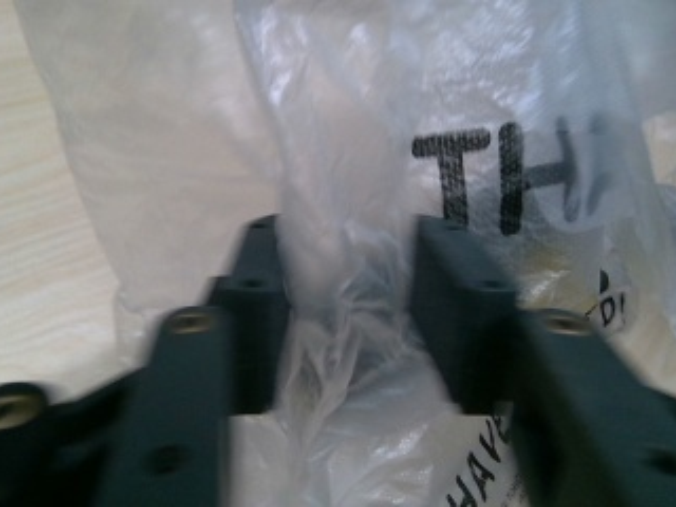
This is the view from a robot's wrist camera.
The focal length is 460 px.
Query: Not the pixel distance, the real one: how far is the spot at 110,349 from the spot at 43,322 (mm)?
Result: ~31 millimeters
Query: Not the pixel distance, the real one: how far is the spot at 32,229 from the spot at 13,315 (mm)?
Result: ~46 millimeters
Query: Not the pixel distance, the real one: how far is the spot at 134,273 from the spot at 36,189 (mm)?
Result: ~70 millimeters
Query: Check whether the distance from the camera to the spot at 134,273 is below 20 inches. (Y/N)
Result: Y
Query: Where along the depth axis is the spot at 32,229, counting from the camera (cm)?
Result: ~21.1 centimeters
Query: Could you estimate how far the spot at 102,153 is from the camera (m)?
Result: ~0.241 meters
